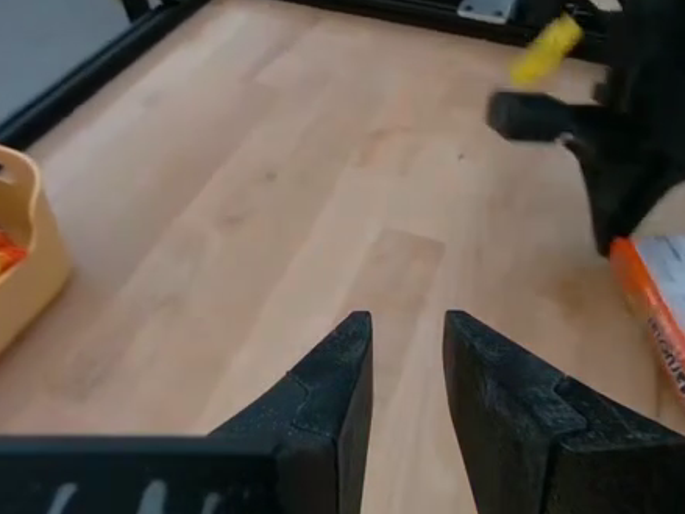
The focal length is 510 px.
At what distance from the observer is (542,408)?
0.06 metres

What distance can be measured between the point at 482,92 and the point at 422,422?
1.033 feet

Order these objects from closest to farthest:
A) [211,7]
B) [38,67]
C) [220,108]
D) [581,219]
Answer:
[581,219], [220,108], [211,7], [38,67]

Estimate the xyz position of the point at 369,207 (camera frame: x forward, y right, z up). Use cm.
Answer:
(37.1, 2.0, 3.7)

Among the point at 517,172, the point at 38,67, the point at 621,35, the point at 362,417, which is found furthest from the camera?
the point at 38,67

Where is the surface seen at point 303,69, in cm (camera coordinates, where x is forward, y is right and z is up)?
(48.6, -3.7, 18.0)

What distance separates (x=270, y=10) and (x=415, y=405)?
1.538ft

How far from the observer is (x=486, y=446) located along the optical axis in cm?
8.0

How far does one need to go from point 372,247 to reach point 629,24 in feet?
0.64

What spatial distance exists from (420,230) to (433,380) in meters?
0.11

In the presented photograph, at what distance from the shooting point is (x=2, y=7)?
244.8 cm

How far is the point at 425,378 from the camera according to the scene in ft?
0.94

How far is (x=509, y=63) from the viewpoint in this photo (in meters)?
0.49

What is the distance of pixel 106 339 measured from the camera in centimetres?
30.9

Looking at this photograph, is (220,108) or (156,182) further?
(220,108)

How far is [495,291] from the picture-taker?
1.056ft

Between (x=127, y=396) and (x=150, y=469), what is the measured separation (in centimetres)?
28.0

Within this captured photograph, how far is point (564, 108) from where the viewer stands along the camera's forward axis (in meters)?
0.26

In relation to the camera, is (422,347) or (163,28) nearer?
(422,347)

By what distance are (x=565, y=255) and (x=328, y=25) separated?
1.169ft

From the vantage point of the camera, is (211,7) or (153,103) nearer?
(153,103)

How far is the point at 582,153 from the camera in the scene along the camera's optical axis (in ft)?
0.93

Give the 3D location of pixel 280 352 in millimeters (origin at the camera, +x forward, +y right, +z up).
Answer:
(300, -36, -56)
